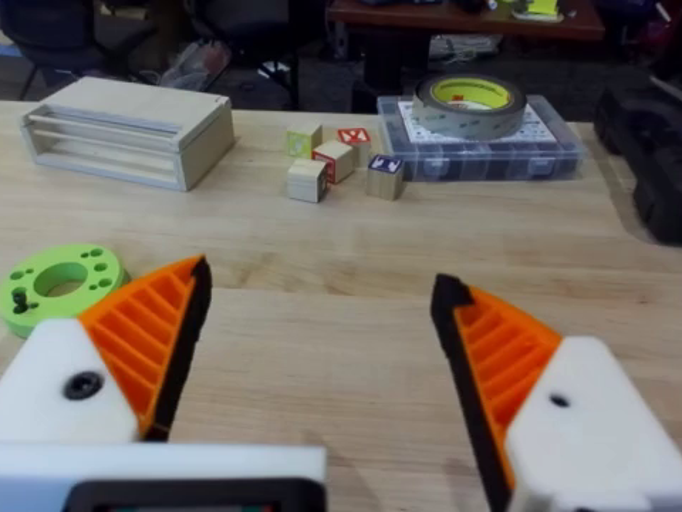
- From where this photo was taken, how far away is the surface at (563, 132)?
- Approx. 21.2 inches
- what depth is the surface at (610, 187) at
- Approx. 20.8 inches
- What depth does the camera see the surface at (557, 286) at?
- Approx. 16.4 inches
